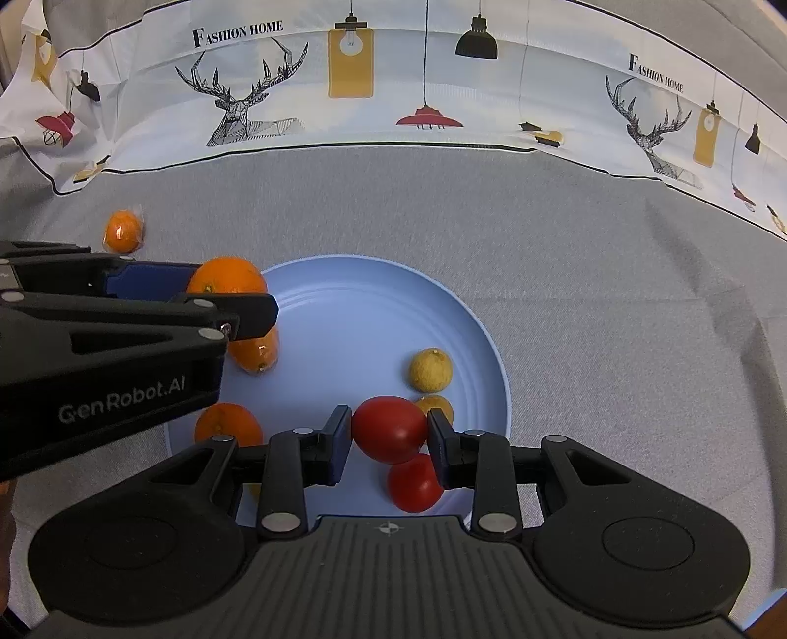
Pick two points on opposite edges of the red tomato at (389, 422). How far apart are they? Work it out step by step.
True size ~ 2.6 cm
Edges: (389, 396), (389, 463)
Apparent size = 463 - 396 = 67 px
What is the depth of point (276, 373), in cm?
22.2
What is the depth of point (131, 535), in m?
0.044
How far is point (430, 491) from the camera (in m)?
0.166
